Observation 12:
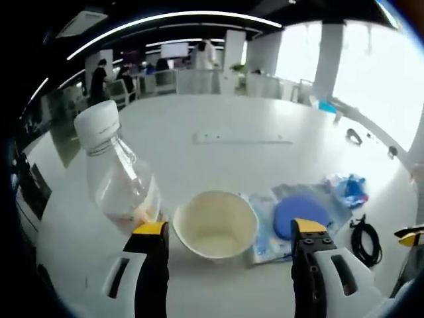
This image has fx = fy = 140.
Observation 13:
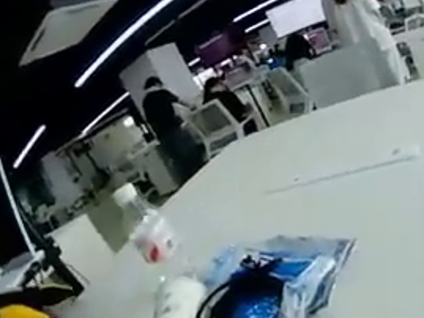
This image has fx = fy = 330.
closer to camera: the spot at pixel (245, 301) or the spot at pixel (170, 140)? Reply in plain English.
That's the spot at pixel (245, 301).
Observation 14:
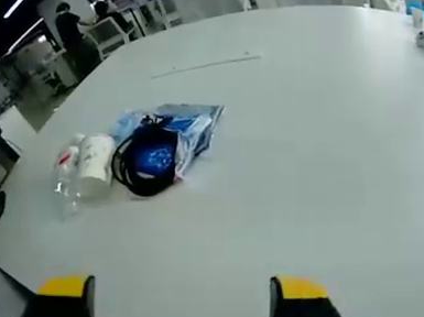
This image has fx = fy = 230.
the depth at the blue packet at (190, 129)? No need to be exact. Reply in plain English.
The blue packet at (190, 129) sits about 1 foot away.
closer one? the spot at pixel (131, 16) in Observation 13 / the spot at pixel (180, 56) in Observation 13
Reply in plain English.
The spot at pixel (131, 16) in Observation 13 is nearer.
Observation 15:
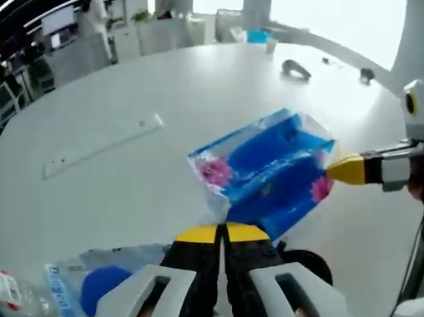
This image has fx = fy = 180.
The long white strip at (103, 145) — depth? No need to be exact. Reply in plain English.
1 foot.
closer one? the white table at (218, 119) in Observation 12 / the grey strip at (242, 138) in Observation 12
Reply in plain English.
The grey strip is nearer.
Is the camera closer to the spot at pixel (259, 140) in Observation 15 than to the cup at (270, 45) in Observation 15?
yes
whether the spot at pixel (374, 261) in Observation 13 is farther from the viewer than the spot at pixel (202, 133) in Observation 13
no
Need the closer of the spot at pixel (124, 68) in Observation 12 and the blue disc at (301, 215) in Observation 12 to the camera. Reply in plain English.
The blue disc at (301, 215) in Observation 12.
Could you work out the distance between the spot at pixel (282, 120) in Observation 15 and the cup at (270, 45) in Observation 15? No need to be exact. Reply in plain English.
They're about 3 feet apart.
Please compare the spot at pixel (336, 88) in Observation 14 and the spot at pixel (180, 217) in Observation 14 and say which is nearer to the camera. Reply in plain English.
It's the spot at pixel (180, 217) in Observation 14.
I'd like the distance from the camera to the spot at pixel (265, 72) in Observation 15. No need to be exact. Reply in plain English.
Its depth is about 2 feet.
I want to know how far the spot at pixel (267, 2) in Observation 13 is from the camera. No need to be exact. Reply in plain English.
That's 18 feet.
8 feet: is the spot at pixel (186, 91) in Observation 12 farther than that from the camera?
no
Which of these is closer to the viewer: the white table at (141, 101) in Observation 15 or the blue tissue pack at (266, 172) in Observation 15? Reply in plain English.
The blue tissue pack sits closer.
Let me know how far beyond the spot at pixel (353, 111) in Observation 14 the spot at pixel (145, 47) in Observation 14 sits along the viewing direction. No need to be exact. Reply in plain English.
2 feet more distance.
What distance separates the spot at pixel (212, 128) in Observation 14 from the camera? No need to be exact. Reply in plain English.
I'd say 1 foot.
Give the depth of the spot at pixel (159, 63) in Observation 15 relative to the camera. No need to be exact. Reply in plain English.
Approximately 2 feet.
